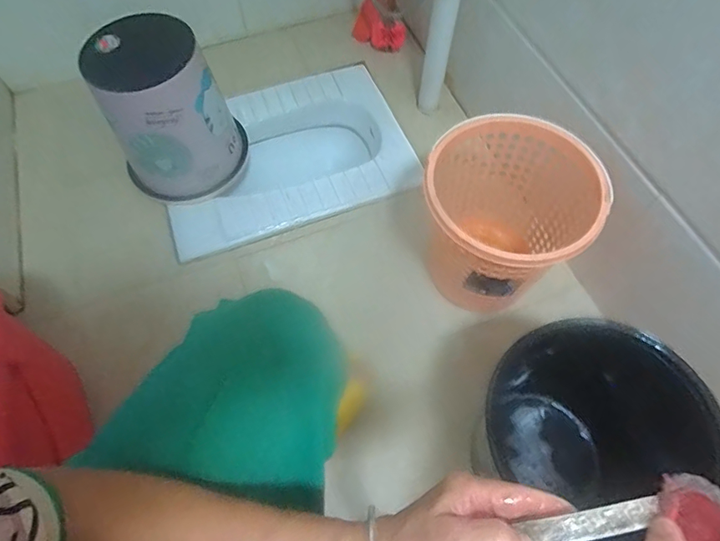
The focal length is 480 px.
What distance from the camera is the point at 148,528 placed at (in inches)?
12.01

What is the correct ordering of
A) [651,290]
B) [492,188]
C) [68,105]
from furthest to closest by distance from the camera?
[68,105] > [492,188] > [651,290]

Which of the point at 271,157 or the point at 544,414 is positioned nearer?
the point at 544,414

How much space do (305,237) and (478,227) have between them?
13.93 inches

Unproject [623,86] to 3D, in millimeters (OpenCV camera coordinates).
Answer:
(380, -266, 698)

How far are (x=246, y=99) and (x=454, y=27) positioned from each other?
516 mm

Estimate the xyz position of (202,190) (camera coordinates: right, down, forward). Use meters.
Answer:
(-0.361, -0.184, 1.098)

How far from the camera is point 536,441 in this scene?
810mm

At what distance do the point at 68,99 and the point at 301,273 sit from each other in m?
0.762

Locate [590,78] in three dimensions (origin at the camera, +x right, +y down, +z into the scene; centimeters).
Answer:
(36.1, -30.1, 75.5)

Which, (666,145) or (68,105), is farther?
(68,105)

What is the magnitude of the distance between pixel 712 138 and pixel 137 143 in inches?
37.33

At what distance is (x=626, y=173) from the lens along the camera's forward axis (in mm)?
727

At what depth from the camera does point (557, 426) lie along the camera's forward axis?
80.8cm

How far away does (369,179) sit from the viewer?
3.590 feet

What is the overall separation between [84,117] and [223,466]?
3.736 feet

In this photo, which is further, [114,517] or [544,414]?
[544,414]

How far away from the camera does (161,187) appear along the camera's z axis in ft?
3.503

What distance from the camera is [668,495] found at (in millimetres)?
321

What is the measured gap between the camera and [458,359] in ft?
2.932

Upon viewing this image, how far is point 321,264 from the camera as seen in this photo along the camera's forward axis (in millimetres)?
1018

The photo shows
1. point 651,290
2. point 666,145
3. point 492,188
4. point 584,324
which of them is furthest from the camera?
point 492,188

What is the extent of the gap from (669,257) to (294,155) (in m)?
0.852
